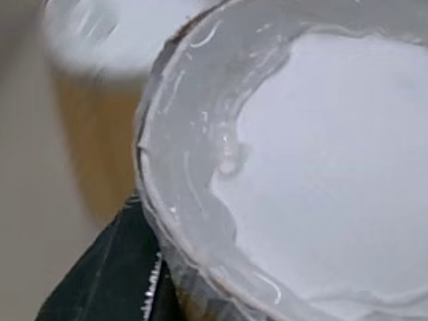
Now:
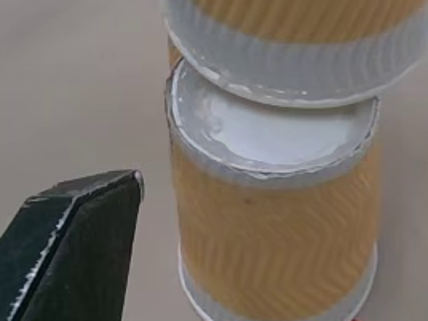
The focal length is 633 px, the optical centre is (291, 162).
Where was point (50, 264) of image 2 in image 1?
on the gripper
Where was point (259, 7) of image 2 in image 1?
moved
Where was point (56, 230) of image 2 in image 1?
on the gripper
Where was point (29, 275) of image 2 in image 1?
on the gripper
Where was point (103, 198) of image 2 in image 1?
on the gripper
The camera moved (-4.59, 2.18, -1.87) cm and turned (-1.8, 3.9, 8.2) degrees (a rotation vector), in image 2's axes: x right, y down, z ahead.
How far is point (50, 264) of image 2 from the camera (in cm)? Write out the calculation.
Match in image 1: it moves with the camera, so can't triangulate
Depth by eye ≈ 6.6 cm
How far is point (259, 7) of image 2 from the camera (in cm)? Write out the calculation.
Match in image 1: it moved, so can't triangulate
Depth by eye ≈ 11.8 cm
